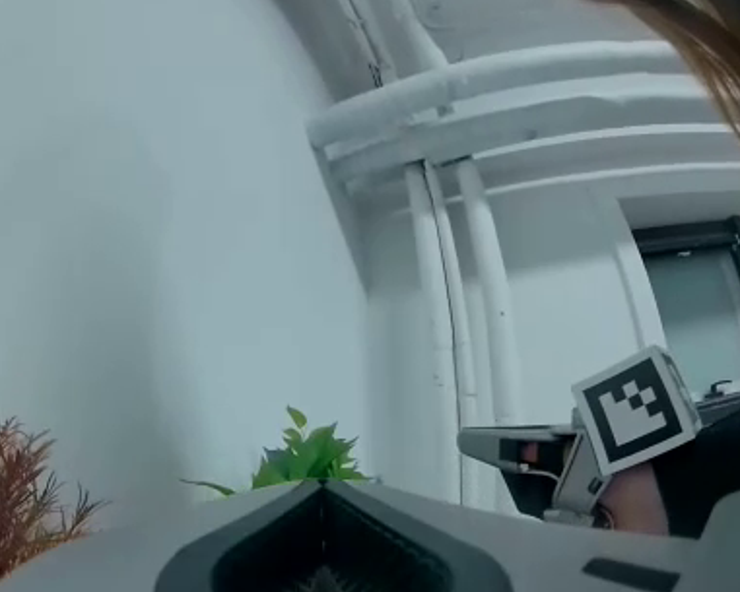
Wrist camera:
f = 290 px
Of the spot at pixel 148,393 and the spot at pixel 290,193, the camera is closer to the spot at pixel 148,393.
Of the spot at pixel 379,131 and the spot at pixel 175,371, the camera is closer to the spot at pixel 175,371.
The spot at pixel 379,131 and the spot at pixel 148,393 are 1.10 m apart.
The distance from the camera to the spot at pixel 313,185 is 0.97 m.
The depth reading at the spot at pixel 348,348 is 0.99 m.
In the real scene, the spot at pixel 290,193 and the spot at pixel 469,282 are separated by 0.68 m, point to point.
